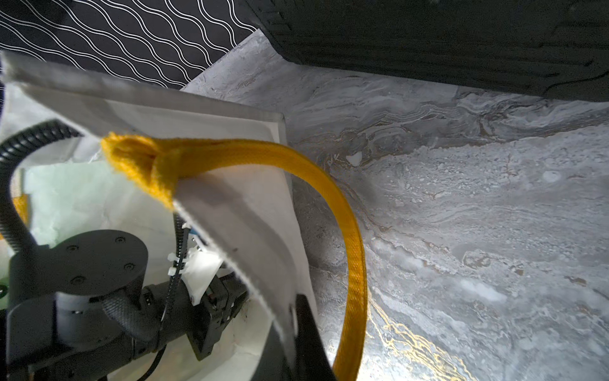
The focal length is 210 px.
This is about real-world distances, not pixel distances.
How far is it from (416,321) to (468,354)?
0.147 feet

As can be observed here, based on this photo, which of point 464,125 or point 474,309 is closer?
point 474,309

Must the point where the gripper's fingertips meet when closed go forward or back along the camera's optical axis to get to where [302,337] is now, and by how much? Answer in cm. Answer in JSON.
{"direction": "back", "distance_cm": 2.6}

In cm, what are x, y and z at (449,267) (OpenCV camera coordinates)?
(15.8, 7.7, 21.7)

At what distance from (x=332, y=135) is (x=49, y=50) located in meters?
0.630

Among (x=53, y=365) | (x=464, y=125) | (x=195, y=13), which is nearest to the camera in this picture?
(x=53, y=365)

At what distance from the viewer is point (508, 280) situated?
0.194 m

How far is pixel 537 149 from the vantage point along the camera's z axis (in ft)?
0.651

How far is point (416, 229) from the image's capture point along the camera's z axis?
23.7cm

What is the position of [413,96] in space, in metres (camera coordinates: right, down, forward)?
(0.144, -0.102, 0.259)

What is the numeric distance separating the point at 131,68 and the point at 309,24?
19.91 inches

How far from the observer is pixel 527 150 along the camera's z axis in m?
0.202

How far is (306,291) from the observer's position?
0.102 meters

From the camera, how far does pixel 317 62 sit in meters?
0.301

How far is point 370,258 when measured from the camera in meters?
0.257

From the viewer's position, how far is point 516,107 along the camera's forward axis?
21.0cm

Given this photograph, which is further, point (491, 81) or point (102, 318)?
point (491, 81)

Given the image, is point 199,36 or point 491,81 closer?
point 491,81

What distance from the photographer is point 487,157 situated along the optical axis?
0.215 meters

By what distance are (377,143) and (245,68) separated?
0.312 metres

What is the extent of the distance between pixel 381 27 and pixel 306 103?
15.8cm

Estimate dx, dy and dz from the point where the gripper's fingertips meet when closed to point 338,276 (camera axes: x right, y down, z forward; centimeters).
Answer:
(5.5, 5.6, 17.8)

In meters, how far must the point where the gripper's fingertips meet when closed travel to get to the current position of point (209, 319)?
0.177

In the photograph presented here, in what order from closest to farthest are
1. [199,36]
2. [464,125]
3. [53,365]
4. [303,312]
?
[303,312], [53,365], [464,125], [199,36]

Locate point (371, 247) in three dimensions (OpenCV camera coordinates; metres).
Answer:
(0.092, 0.069, 0.258)

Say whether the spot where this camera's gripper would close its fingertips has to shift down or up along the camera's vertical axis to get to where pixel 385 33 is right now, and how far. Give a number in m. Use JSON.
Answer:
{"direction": "up", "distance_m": 0.184}

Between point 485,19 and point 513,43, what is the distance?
29 mm
